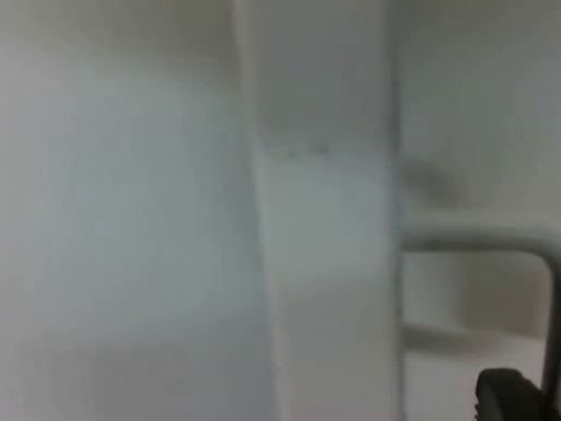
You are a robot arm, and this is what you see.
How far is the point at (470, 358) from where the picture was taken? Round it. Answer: 14 centimeters
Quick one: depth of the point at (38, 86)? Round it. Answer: 13 centimeters
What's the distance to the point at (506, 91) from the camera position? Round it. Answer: 12 centimeters
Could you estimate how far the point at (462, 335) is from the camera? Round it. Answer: 13 centimeters
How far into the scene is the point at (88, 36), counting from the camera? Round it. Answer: 13 centimeters
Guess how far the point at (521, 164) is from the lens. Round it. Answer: 12 centimeters
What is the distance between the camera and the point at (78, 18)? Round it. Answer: 13 centimeters
